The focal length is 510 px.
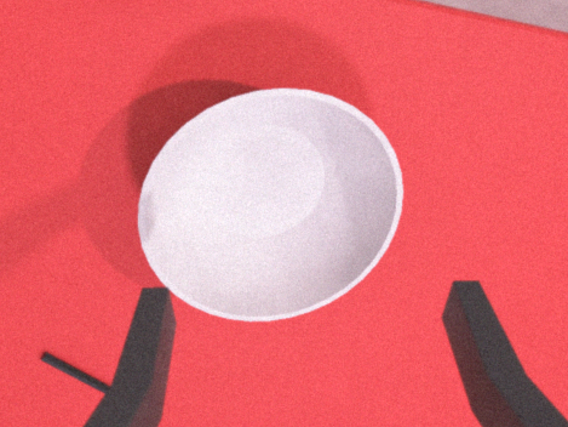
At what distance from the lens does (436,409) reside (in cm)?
41.3

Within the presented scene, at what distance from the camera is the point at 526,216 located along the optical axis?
328 millimetres

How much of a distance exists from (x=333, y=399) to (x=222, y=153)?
21.7 centimetres

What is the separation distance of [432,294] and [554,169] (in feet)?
0.36

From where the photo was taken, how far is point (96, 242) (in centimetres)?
27.5

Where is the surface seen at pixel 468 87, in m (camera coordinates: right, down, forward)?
(0.099, -0.068, 0.272)

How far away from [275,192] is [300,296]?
0.191 ft

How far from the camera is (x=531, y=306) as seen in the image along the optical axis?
14.69 inches

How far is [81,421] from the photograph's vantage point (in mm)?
342

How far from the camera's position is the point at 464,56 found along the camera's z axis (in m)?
0.26

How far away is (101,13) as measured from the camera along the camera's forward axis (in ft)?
0.71

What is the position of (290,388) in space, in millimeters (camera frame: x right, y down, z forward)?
(4, 122, 366)

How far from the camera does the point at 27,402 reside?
32.3cm
